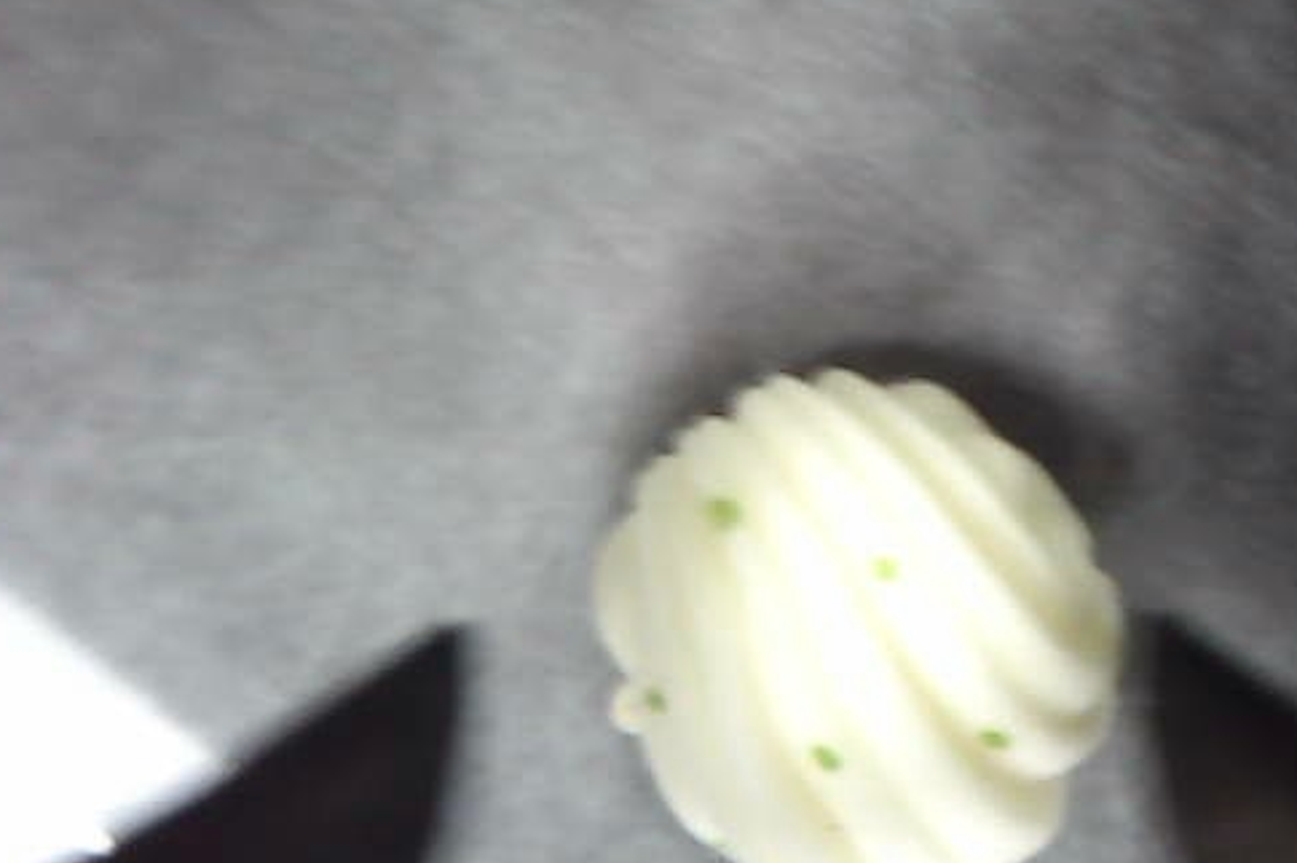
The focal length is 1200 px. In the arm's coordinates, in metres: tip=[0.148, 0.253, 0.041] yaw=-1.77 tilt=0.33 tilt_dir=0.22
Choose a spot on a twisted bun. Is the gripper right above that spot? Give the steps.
Twisted bun: at (856, 641)
Where the gripper would land: (810, 658)
Error right in the image ≈ 0.005 m
Error up in the image ≈ 0.004 m
Image right, in the arm's axes = (cos(yaw), sin(yaw)) = (cos(-1.77), sin(-1.77)) = (-0.198, -0.980)
Image up, in the arm's axes = (-sin(yaw), cos(yaw)) = (0.980, -0.198)
Move = error right × image right + error up × image up = 0.005 × (-0.198, -0.980) + 0.004 × (0.980, -0.198) = (0.003, -0.006) m
Target = tip + move = (0.148, 0.253) + (0.003, -0.006) = (0.151, 0.247) m
Distance to move = √(0.003² + (-0.006)²) = 0.007 m
Lined up (within 0.02 m)? 0.007 < 0.02, so yes
